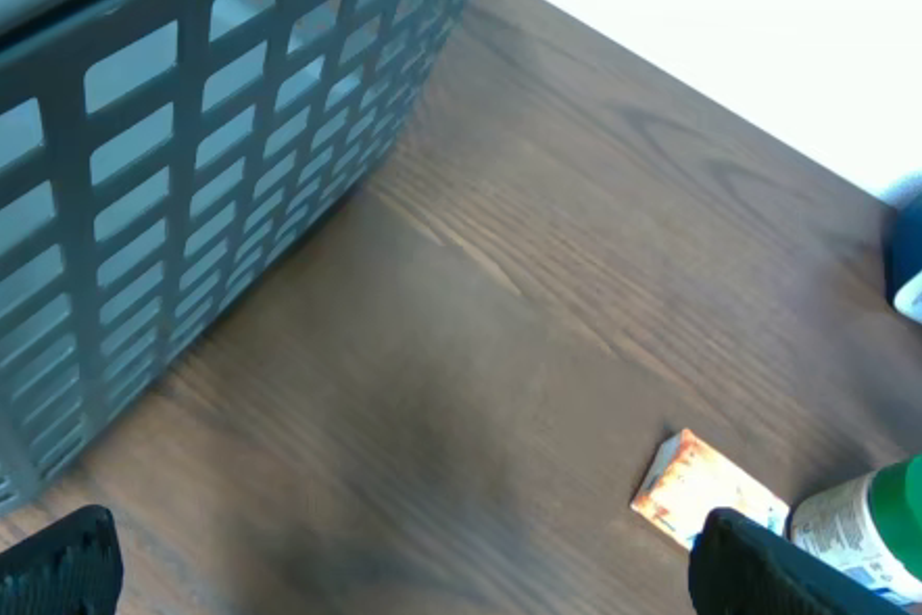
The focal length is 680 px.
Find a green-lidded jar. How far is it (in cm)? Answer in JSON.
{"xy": [912, 526], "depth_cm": 32.6}
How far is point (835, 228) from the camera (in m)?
0.571
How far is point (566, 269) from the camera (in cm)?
45.9
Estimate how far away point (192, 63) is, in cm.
15.9
